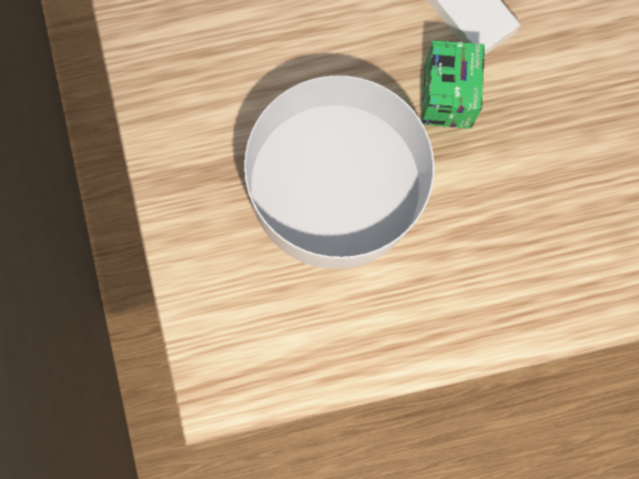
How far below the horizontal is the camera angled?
about 77°

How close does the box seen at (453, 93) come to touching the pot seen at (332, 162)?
about 1.9 cm

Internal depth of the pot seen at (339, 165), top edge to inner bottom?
about 6.9 cm

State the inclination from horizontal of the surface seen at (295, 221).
about 0°

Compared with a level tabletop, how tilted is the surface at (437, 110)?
about 89°

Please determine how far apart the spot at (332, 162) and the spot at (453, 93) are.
about 13.6 cm

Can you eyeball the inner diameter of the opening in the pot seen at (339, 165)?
about 17.3 cm

